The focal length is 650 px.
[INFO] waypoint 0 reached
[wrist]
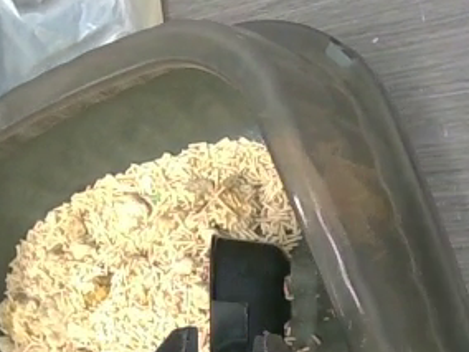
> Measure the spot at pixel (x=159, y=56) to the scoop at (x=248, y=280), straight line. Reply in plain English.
0.078 m or so.
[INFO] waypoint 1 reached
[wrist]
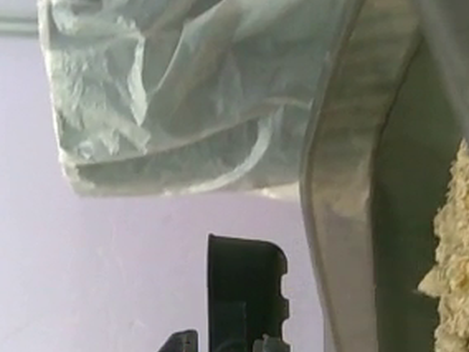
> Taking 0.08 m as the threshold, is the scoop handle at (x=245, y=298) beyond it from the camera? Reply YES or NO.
YES.
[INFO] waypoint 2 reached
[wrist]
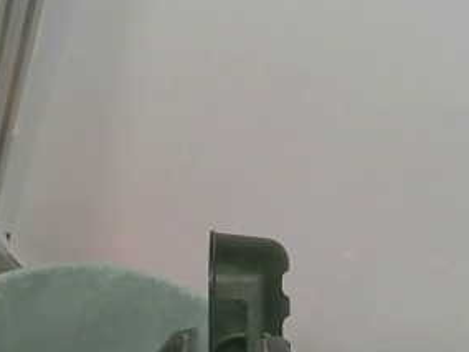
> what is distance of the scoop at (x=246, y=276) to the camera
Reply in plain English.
I'd say 0.212 m.
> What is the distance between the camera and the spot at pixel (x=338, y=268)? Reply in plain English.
0.533 m.
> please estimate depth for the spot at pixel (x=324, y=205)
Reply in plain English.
0.532 m.
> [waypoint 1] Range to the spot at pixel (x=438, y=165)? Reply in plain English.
Depth: 0.420 m.
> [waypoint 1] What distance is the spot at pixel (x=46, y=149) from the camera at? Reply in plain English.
It's about 0.966 m away.
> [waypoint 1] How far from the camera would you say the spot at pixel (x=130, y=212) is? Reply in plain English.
The spot at pixel (x=130, y=212) sits about 0.946 m away.
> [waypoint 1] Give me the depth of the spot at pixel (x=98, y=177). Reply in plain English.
Looks like 0.468 m.
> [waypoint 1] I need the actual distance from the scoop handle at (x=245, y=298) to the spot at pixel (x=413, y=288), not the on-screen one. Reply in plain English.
Just about 0.234 m.
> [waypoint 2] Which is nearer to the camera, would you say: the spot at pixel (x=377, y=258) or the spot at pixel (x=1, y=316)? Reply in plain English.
The spot at pixel (x=1, y=316) sits closer.
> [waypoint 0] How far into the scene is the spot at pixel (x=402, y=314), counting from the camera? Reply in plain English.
0.189 m from the camera.
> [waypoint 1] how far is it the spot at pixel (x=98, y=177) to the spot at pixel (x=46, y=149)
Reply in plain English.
~0.530 m
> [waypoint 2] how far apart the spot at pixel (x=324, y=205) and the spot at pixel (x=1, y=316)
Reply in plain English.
Approximately 0.271 m.
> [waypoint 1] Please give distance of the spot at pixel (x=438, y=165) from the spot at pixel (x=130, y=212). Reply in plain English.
Close to 0.600 m.
